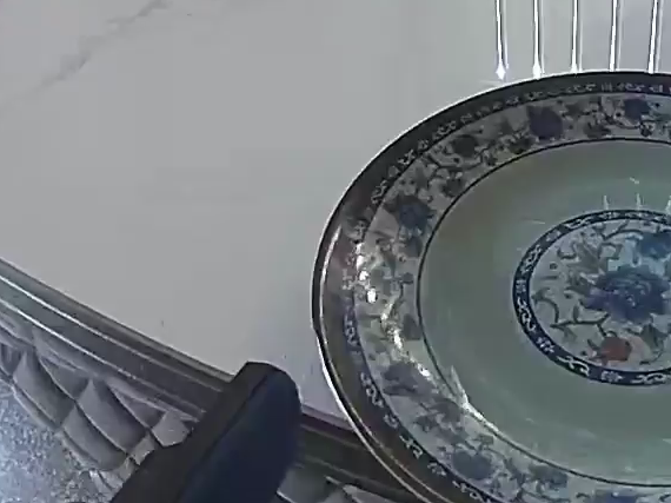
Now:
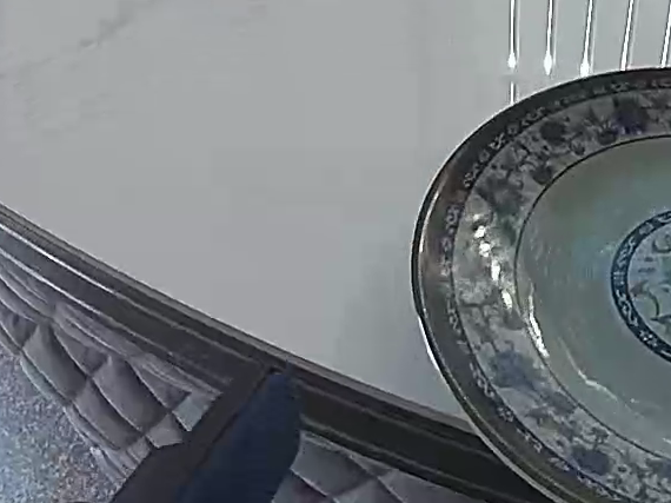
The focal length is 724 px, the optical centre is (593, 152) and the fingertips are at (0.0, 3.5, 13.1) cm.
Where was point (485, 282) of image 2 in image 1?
[386, 294]
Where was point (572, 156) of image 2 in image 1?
[483, 167]
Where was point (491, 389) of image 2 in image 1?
[380, 397]
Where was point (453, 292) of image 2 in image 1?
[352, 305]
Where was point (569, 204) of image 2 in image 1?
[476, 215]
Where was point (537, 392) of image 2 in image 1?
[427, 400]
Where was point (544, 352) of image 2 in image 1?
[439, 361]
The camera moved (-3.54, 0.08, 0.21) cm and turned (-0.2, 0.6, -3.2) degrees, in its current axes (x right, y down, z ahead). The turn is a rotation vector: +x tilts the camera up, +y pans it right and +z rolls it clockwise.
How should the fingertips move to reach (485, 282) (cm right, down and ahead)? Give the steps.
In image 1: (386, 294)
Lens distortion: small
With the camera's turn undone = (386, 294) rotated by (0.2, -0.6, 3.2) degrees = (370, 280)
Shift in x = 370 - 485 = -115 px
Pixels from centre = 370 - 593 = -223 px
Depth = (focal length * move right - pixels from centre * move ahead) / shift = (724 * (-3.54) - (-223) * 0.21) / (-115) = (-2562.96 - (-46.83)) / (-115) = -2516.13 / (-115) = 21.9 cm
Right of the camera = (x - centre x) * depth / focal length = (485 - 593) * 21.9 / 724 = -3.3 cm
Down from the camera = (y - centre y) * depth / focal length = (282 - 152) * 21.9 / 724 = 3.9 cm
Offset = (right, down, depth) - fingertips = (-3.3, 3.9, 21.9) - (0.0, 3.5, 13.1) = (-3.3, 0.4, 8.8) cm
Would closing now pinch that exact spot? no
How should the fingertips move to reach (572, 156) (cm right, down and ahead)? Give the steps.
In image 1: (483, 167)
Lens distortion: small
With the camera's turn undone = (483, 167) rotated by (0.2, -0.6, 3.2) degrees = (475, 158)
Shift in x = 475 - 572 = -97 px
Pixels from centre = 475 - 593 = -118 px
Depth = (focal length * move right - pixels from centre * move ahead) / shift = (724 * (-3.54) - (-118) * 0.21) / (-97) = (-2562.96 - (-24.78)) / (-97) = -2538.18 / (-97) = 26.2 cm
Right of the camera = (x - centre x) * depth / focal length = (572 - 593) * 26.2 / 724 = -0.8 cm
Down from the camera = (y - centre y) * depth / focal length = (156 - 152) * 26.2 / 724 = 0.1 cm
Offset = (right, down, depth) - fingertips = (-0.8, 0.1, 26.2) - (0.0, 3.5, 13.1) = (-0.8, -3.4, 13.1) cm
Would closing now pinch that exact spot? no
